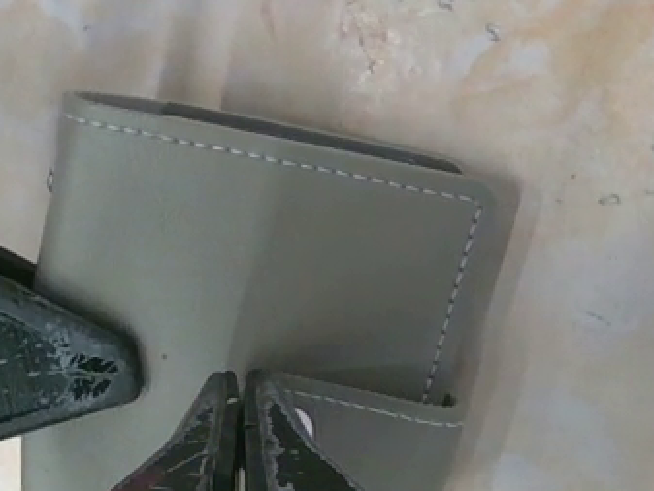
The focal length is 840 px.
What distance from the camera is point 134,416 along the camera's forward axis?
0.506 feet

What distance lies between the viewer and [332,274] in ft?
0.475

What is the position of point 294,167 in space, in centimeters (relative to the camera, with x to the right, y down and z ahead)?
(-0.6, -1.3, 14.1)

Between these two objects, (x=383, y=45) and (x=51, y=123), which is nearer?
(x=383, y=45)

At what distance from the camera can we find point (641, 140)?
14.0 centimetres

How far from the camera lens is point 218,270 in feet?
0.477

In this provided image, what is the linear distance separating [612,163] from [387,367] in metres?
0.051

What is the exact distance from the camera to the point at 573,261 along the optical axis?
147 millimetres

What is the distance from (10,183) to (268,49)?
0.292ft

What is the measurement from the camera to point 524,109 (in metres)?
0.149

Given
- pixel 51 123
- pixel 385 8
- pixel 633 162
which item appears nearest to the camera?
pixel 633 162

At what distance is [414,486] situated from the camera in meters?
0.150

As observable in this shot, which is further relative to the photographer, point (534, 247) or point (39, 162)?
point (39, 162)

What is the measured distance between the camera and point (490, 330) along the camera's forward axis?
0.510 ft

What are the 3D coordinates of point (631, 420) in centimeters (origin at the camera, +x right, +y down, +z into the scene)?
(5.1, 3.0, 14.4)

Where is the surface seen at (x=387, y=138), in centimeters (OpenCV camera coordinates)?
(1.1, -2.0, 16.3)

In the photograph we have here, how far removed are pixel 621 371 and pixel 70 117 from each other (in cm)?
10.3

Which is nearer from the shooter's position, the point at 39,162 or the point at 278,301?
the point at 278,301

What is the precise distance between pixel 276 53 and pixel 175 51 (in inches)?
1.08

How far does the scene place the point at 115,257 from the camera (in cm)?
14.6

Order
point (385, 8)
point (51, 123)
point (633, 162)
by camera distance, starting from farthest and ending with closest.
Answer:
point (51, 123)
point (385, 8)
point (633, 162)

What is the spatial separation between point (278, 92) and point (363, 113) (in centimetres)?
2.1
